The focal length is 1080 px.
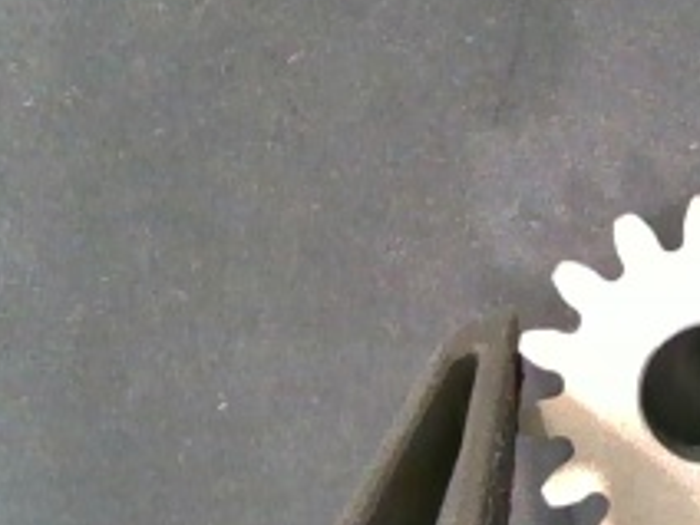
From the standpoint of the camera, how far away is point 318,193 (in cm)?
14.7

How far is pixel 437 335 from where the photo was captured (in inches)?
5.59

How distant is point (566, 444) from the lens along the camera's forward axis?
5.34 inches

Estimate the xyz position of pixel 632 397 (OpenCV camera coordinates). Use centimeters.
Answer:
(3.1, 1.5, 11.4)

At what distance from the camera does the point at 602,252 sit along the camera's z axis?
0.447ft

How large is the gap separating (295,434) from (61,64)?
57 mm

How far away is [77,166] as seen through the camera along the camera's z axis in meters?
0.16

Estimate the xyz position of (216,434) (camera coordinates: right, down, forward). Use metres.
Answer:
(-0.017, 0.023, 0.150)

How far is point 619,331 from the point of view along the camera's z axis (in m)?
0.12

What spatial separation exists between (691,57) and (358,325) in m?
0.06

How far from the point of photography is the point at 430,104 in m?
0.14

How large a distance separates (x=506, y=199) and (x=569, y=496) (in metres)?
0.04

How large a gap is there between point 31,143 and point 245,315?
3.6 centimetres

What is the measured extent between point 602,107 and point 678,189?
0.57 inches

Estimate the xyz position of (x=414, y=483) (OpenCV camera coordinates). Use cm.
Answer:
(0.6, 2.0, 9.7)

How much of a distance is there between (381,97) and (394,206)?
1.4 centimetres

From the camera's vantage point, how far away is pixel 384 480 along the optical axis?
9.4cm

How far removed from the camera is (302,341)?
0.15m
